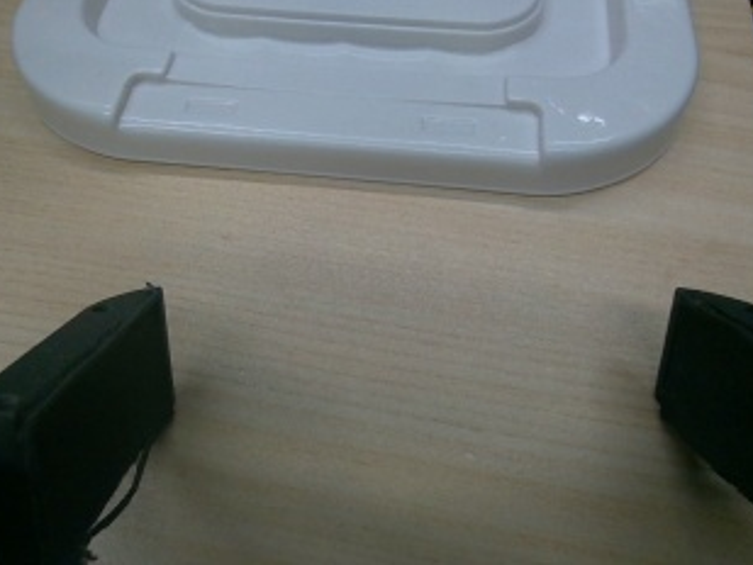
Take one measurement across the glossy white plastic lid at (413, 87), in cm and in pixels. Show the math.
Real size ≈ 14.9 cm
Edges: (32, 87), (690, 87)
Size in the image = 690 - 32 = 658 px
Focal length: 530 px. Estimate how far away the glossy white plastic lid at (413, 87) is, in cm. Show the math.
Distance from the camera = focal length · real size / size in the image = 530 · 14.9 / 658 = 12.0 cm
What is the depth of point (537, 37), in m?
0.136
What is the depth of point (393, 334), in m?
0.106
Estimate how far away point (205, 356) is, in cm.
10.4
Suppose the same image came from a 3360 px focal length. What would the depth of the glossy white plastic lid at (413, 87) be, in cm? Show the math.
Distance from the camera = focal length · real size / size in the image = 3360 · 14.9 / 658 = 76.1 cm
